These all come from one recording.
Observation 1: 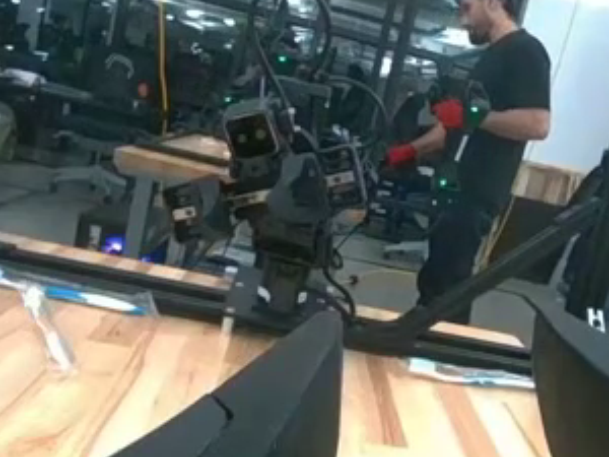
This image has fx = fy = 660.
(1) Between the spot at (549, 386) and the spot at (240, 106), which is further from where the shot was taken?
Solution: The spot at (240, 106)
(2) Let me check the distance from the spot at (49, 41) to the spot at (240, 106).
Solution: About 4.53 meters
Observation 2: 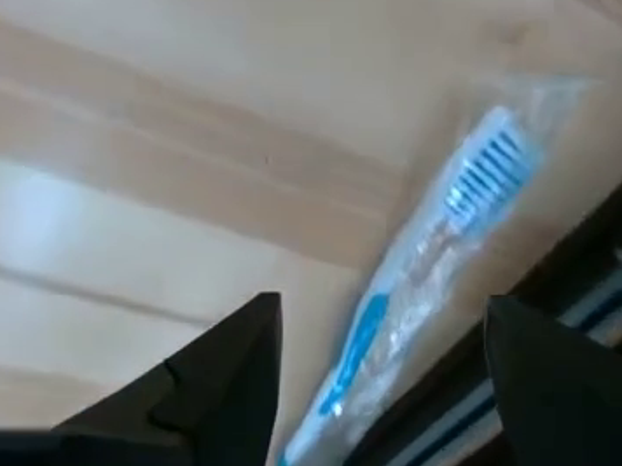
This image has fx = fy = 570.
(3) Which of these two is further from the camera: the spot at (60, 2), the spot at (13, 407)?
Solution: The spot at (13, 407)
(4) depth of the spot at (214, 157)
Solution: About 0.13 meters
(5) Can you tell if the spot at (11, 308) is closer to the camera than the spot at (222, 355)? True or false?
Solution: False
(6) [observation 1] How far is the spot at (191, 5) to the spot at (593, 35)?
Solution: About 2.92 meters
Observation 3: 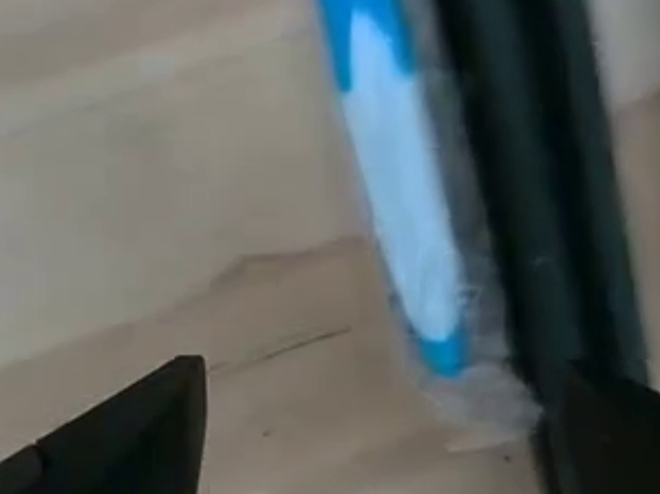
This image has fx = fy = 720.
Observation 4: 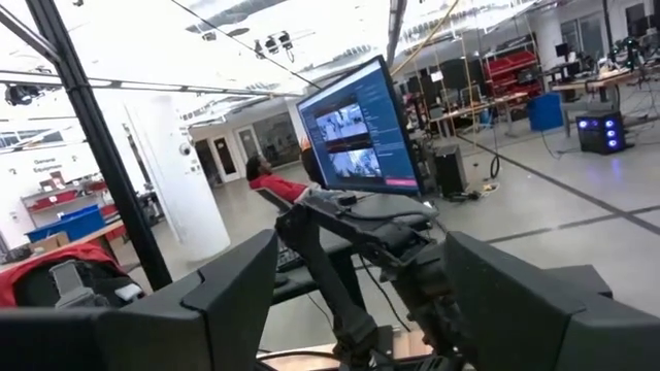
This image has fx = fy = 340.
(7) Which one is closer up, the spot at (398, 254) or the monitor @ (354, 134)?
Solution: The spot at (398, 254)
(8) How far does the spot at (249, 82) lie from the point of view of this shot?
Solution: About 5.24 meters
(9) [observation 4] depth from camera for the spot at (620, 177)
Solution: About 3.32 meters
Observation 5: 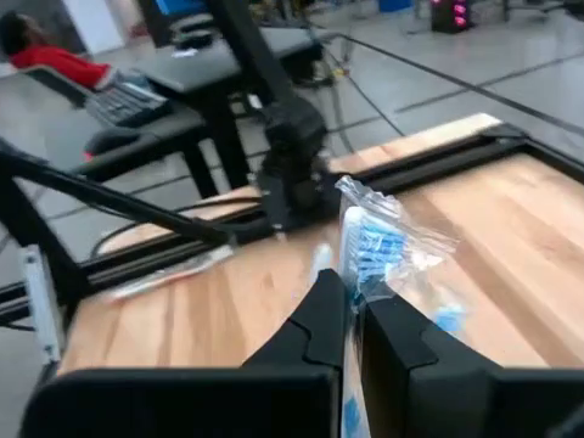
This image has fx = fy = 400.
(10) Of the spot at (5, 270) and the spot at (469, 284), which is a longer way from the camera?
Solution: The spot at (5, 270)
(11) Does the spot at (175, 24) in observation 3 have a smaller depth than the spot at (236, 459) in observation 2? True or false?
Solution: False
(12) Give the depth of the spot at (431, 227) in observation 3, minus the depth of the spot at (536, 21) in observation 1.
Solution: -4.59 meters
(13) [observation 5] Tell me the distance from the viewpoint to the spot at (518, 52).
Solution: About 3.45 meters
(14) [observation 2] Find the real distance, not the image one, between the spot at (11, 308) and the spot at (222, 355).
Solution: About 0.12 meters
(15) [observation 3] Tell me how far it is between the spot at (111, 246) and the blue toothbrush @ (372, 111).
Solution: About 0.05 meters
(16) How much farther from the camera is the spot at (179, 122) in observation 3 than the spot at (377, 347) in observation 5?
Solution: 0.04 meters
